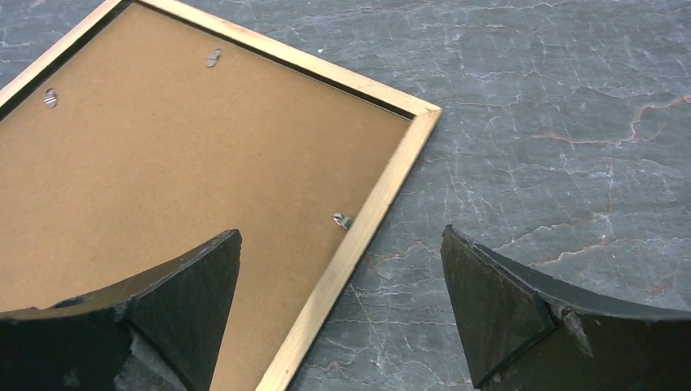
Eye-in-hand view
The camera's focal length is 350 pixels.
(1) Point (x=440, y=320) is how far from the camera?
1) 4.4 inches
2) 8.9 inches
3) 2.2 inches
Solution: 2
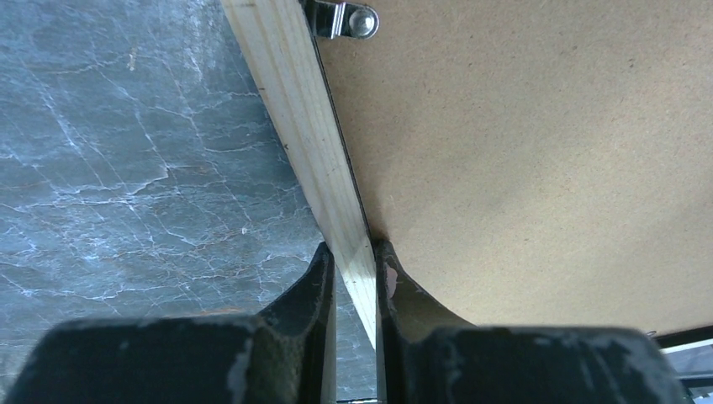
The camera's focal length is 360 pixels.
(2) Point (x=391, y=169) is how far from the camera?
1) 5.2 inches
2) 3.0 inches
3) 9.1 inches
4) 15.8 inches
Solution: 1
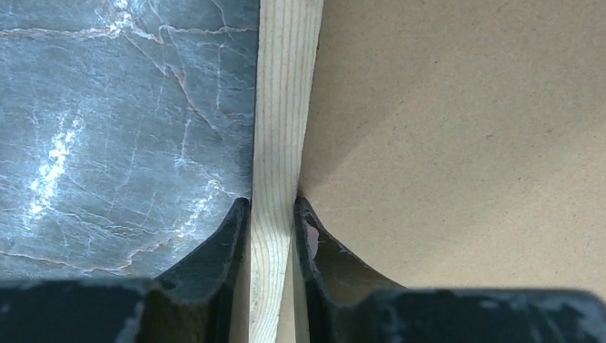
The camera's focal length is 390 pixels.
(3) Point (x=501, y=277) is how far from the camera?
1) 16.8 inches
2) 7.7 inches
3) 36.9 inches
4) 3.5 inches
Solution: 2
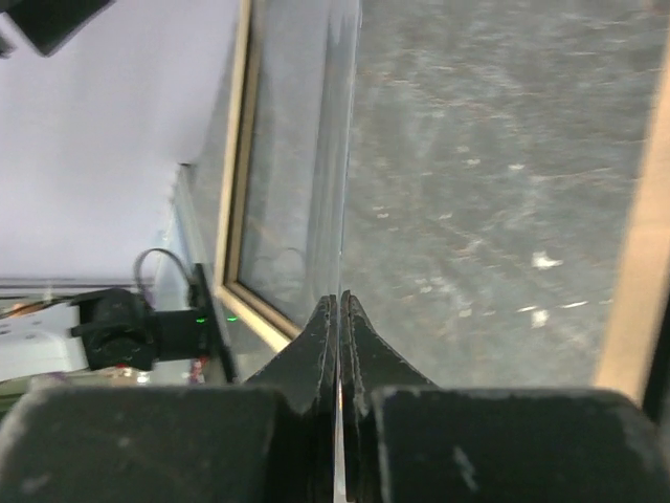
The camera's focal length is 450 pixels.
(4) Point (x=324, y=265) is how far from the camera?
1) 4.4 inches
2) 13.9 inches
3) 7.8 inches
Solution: 2
